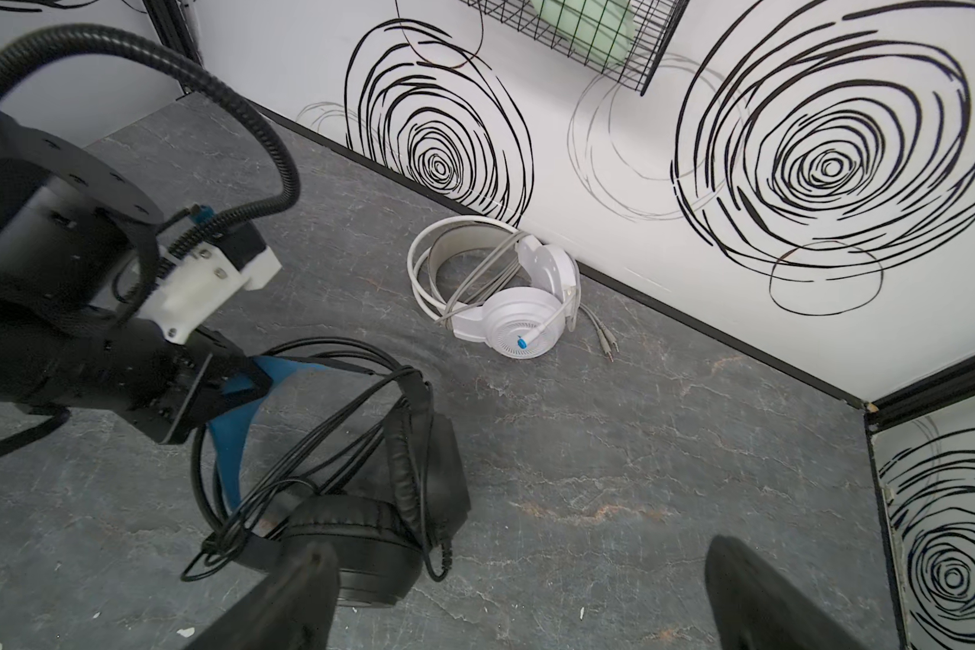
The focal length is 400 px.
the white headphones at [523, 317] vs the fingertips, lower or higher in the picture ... higher
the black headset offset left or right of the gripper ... left by 0.089 meters
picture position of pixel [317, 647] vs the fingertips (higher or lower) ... lower
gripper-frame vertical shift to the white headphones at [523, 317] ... down by 0.090 meters
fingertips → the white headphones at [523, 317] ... 0.334 meters
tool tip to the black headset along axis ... 0.116 meters
